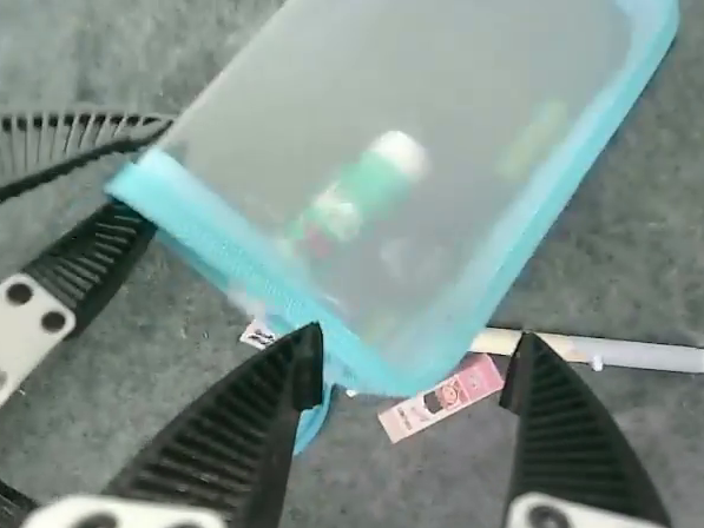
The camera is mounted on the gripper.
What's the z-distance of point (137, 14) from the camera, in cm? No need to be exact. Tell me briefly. Point (137, 14) lies at roughly 23 centimetres from the camera.
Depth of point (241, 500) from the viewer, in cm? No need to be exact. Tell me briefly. The depth of point (241, 500) is 8 centimetres.
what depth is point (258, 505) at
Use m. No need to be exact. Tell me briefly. Point (258, 505) is at a depth of 0.08 metres.
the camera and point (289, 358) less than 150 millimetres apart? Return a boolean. True
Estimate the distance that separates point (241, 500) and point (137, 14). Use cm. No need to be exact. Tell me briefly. The distance of point (241, 500) from point (137, 14) is about 22 centimetres.
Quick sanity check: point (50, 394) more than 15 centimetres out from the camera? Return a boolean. True
